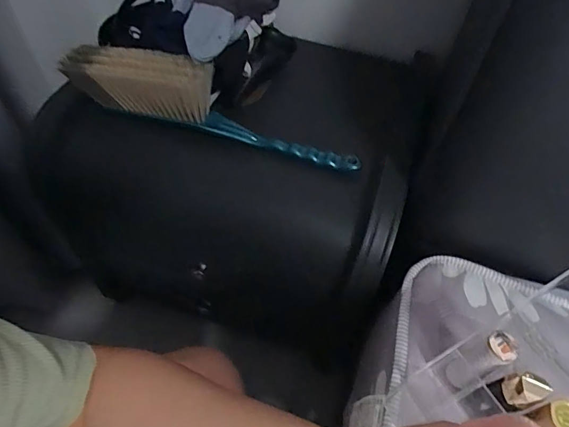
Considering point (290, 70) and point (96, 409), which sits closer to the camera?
point (96, 409)

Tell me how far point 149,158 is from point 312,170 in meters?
0.259

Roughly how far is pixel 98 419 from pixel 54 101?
0.463m

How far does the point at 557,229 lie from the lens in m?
0.446

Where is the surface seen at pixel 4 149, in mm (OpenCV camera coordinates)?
(-423, -97, 616)

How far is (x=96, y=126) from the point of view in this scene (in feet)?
1.988

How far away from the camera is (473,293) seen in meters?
0.427

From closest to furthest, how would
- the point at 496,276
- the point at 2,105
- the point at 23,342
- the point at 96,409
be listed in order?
the point at 23,342, the point at 96,409, the point at 496,276, the point at 2,105

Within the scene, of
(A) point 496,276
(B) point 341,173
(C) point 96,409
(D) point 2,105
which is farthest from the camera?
(D) point 2,105

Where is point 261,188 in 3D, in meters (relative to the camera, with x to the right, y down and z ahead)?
(-0.033, -0.036, 0.594)

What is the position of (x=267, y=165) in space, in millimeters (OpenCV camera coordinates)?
(-23, -66, 564)

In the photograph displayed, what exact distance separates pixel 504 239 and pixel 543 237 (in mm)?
38

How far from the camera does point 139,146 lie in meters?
0.613

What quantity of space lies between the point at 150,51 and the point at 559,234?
0.531 m

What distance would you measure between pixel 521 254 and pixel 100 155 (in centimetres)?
60.1

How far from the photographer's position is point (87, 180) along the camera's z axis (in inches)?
25.93

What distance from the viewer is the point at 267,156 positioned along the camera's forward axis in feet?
1.820

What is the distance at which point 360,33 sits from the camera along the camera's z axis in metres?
1.040

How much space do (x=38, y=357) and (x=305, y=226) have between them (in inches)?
15.09

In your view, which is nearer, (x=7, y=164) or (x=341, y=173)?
(x=341, y=173)

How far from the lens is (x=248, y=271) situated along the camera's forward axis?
0.685 meters

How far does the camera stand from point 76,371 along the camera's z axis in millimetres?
308

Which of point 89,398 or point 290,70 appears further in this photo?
point 290,70
